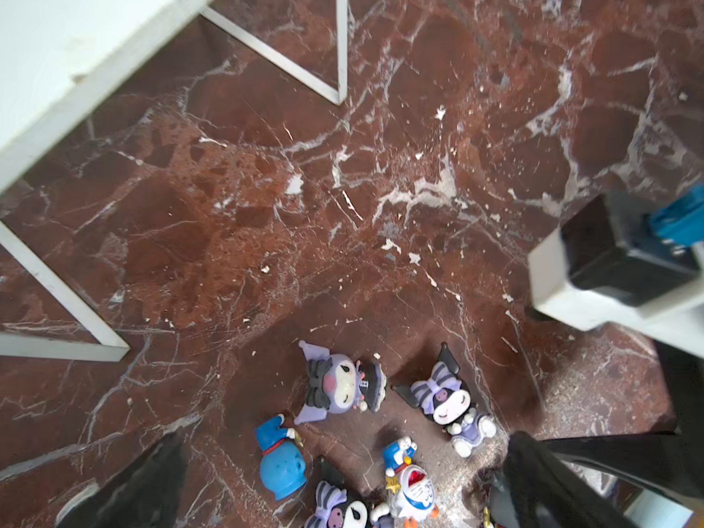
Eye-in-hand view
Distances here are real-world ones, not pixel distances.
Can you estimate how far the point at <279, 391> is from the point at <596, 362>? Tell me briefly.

Roughly 9.8 in in a straight line.

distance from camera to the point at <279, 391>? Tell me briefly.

10.0 in, roughly.

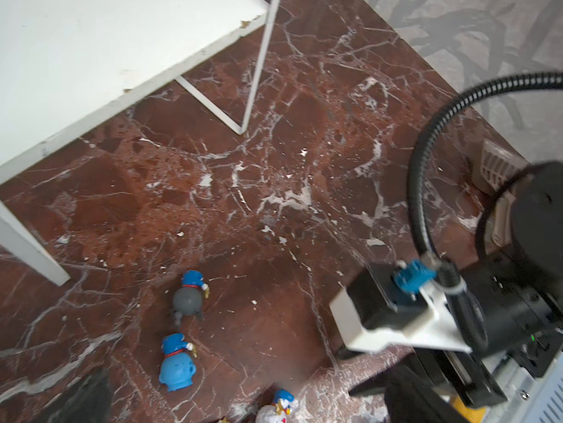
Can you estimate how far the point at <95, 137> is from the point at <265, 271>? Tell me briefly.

Roughly 10.7 in in a straight line.

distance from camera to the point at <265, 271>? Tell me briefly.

13.3 in, roughly.

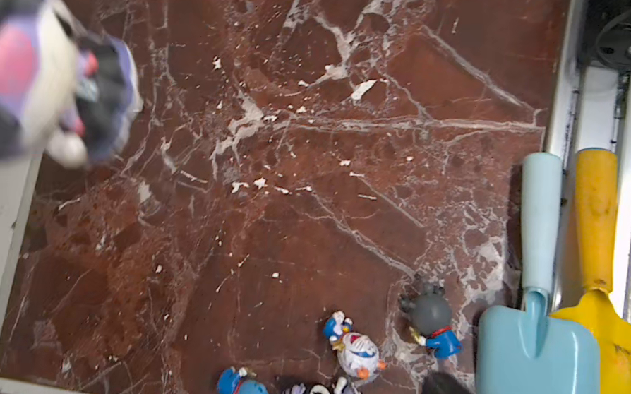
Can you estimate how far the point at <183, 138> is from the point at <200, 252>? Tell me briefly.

Roughly 4.6 in in a straight line.

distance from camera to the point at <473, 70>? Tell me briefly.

19.2 in, roughly.

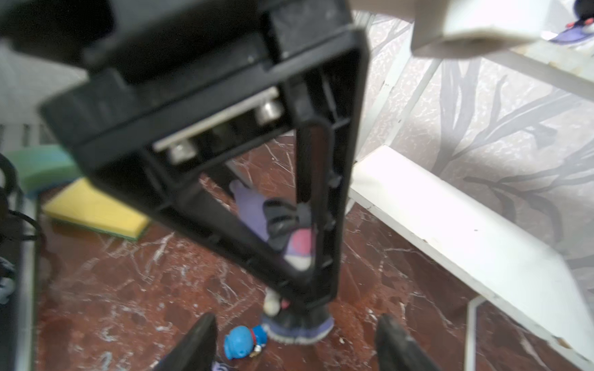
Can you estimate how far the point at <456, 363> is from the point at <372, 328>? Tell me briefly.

Roughly 5.3 in in a straight line.

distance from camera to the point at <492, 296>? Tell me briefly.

8.9 in, roughly.

